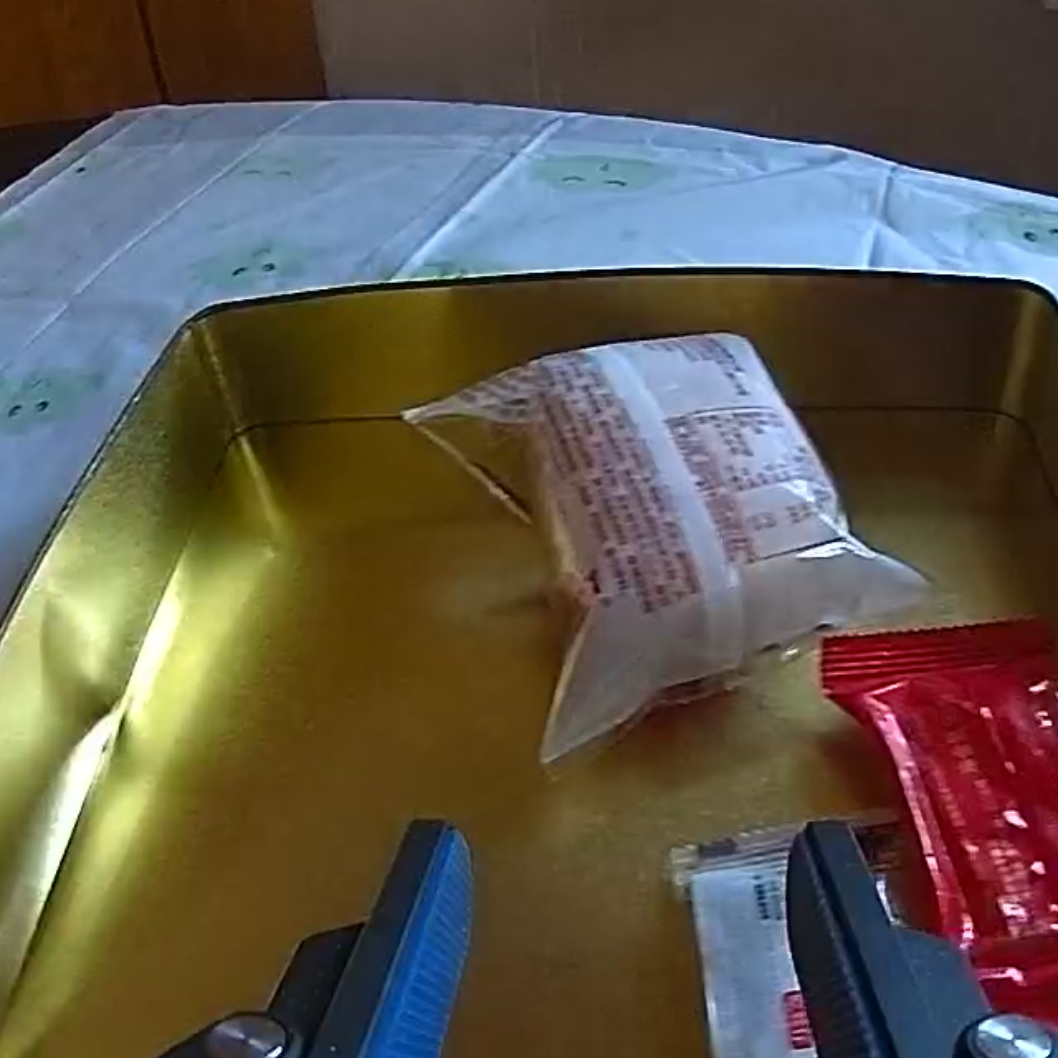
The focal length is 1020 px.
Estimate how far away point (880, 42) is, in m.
1.23
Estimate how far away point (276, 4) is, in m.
1.43
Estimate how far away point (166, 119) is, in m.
0.60
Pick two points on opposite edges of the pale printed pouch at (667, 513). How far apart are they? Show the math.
Physical size ≈ 8.7 cm
Opposite edges: (597, 346), (735, 673)
Apparent size = √((735 - 597)² + (673 - 346)²) = 355 px
